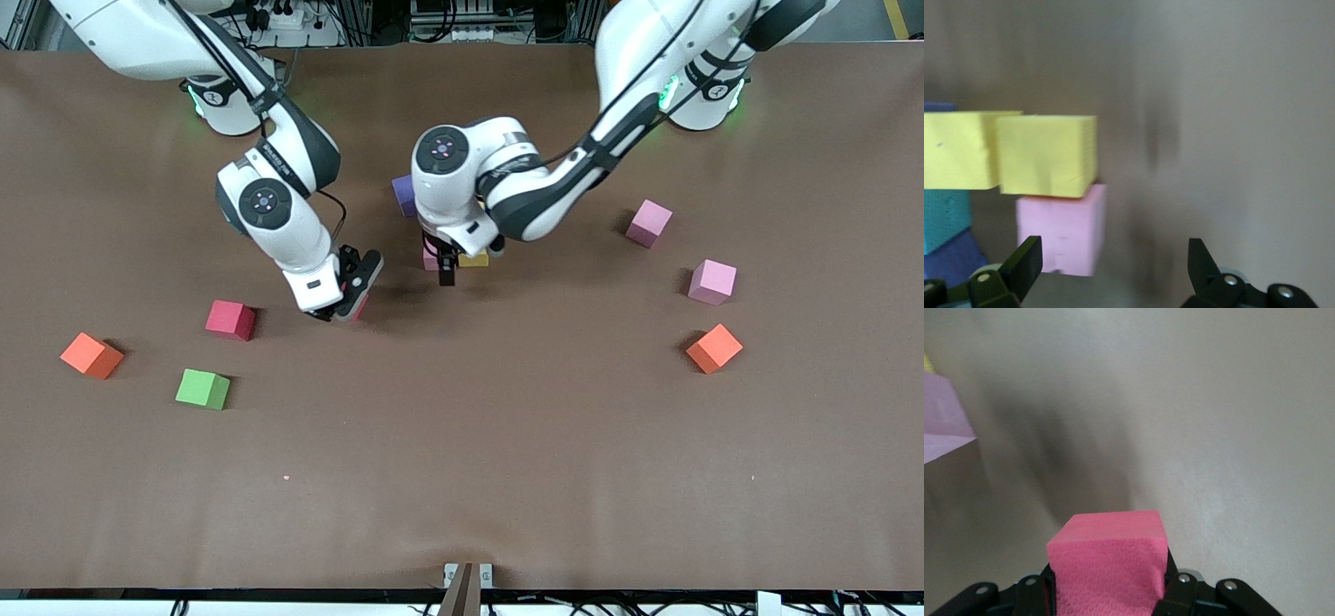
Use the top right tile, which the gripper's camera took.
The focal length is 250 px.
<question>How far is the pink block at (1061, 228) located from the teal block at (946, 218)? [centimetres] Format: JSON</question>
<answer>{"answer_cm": 12.2}</answer>
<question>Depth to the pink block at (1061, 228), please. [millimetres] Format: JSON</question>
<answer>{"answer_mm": 198}</answer>
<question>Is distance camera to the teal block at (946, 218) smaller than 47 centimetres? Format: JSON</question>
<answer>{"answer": true}</answer>
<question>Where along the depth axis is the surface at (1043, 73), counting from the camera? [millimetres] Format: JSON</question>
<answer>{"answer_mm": 232}</answer>
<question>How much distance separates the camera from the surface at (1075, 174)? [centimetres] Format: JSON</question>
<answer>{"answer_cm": 18.6}</answer>
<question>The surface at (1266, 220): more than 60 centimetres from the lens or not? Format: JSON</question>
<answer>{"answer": false}</answer>
